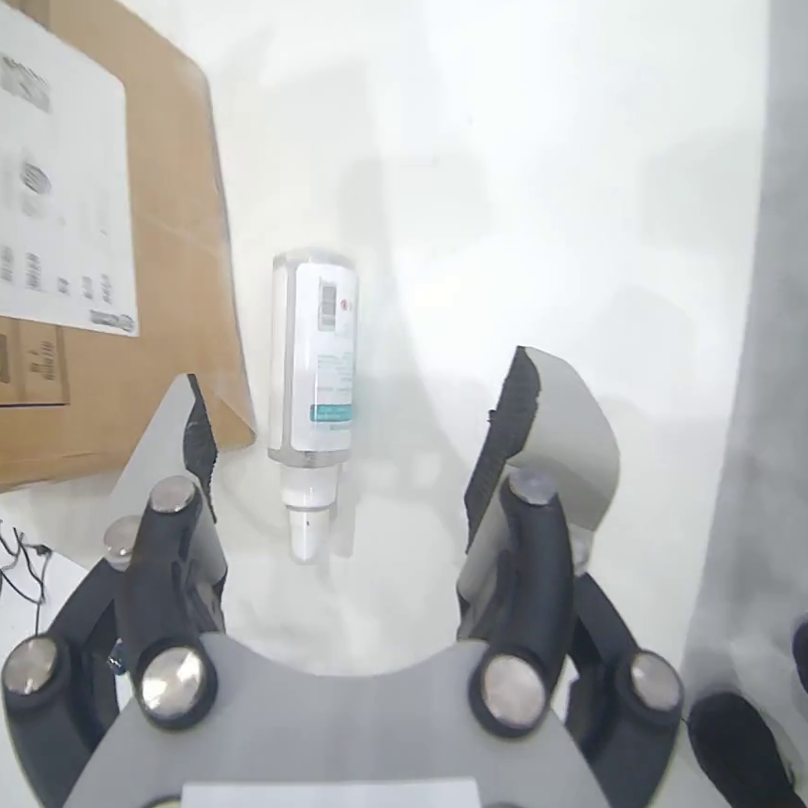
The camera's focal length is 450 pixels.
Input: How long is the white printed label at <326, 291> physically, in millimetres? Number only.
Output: 86
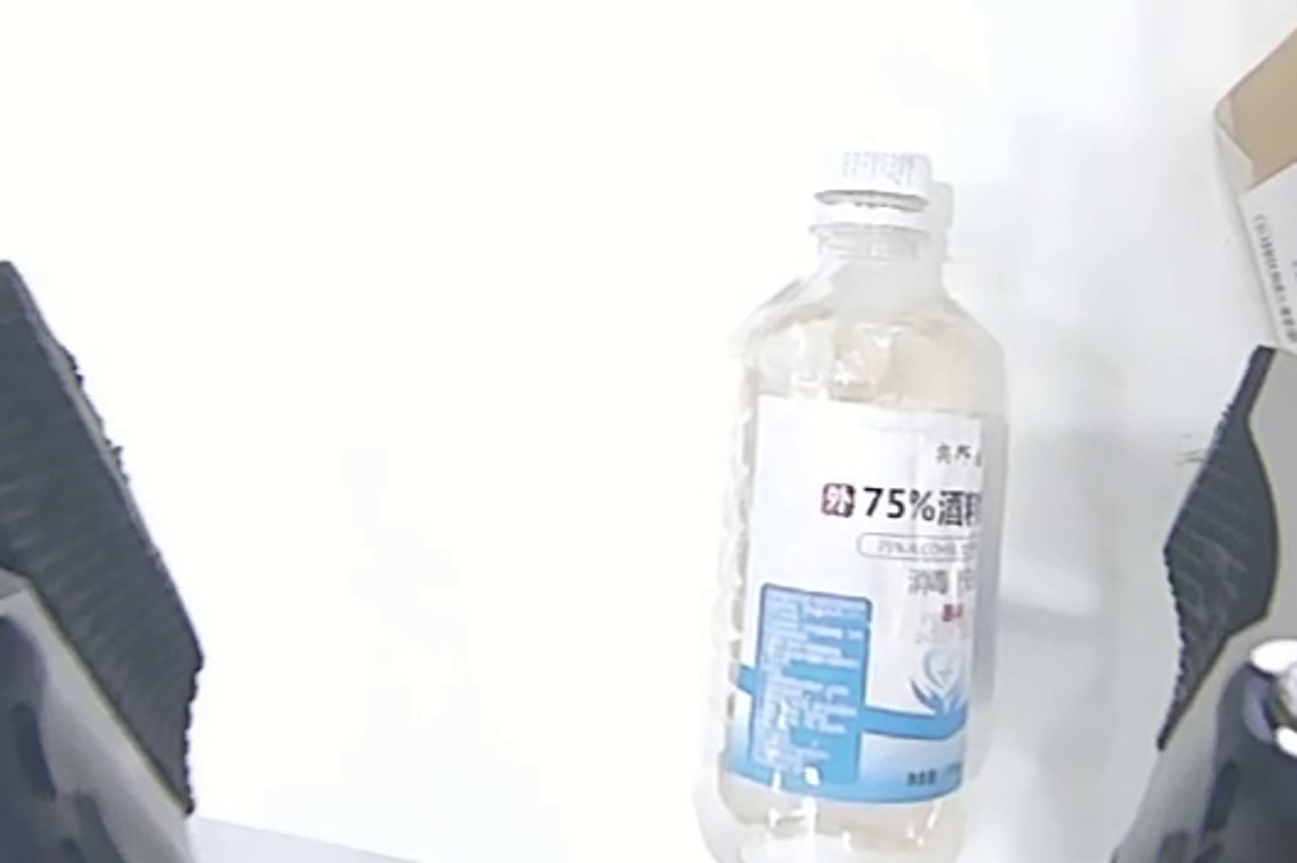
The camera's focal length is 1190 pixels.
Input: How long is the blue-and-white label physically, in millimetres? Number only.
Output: 88
